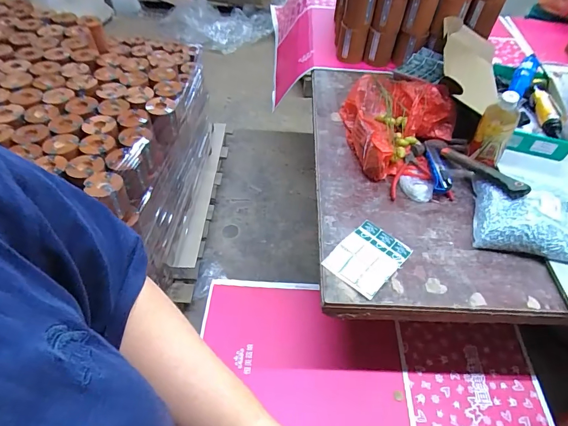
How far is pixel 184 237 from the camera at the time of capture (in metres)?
1.363

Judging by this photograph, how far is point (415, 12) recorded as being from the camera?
1065 millimetres

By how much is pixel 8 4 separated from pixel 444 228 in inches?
64.01

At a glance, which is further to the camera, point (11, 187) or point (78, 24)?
point (78, 24)

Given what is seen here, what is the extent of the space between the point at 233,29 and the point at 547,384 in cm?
269.0

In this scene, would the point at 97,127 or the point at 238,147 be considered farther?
the point at 238,147

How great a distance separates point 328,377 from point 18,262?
2.222 ft

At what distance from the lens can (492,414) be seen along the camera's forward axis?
708 millimetres

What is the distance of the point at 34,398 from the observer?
148 millimetres

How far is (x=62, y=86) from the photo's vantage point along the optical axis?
1.075 metres

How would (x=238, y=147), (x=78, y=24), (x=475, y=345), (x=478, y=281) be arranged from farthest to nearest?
(x=238, y=147) > (x=78, y=24) > (x=475, y=345) > (x=478, y=281)

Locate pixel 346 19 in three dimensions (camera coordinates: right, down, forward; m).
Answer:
(0.184, -0.563, 1.075)

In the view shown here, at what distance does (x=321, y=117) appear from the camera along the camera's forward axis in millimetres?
928

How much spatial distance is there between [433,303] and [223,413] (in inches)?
17.57

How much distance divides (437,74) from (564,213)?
0.492m

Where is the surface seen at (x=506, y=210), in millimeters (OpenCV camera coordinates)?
(412, -5, 668)

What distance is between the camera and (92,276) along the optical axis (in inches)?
9.84

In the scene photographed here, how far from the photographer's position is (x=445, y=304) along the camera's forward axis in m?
0.594

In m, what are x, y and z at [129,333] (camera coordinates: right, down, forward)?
(-0.109, 0.086, 0.270)

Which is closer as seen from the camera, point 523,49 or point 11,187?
point 11,187

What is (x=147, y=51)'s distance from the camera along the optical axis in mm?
1414

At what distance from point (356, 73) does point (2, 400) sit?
3.588 feet

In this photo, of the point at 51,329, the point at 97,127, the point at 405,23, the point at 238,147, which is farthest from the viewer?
the point at 238,147
